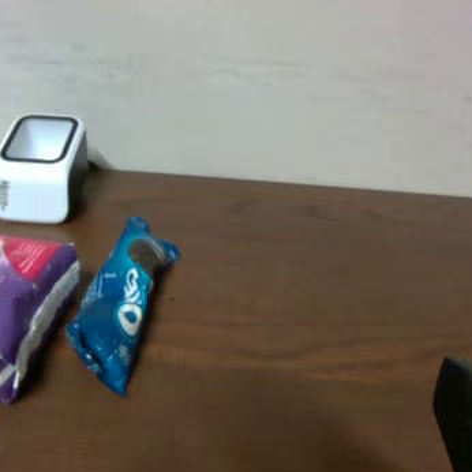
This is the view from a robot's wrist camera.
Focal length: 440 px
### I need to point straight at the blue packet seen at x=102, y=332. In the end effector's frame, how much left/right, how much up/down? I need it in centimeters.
left 6.8 centimeters, down 10.7 centimeters

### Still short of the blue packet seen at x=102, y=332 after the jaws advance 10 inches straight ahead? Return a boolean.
false

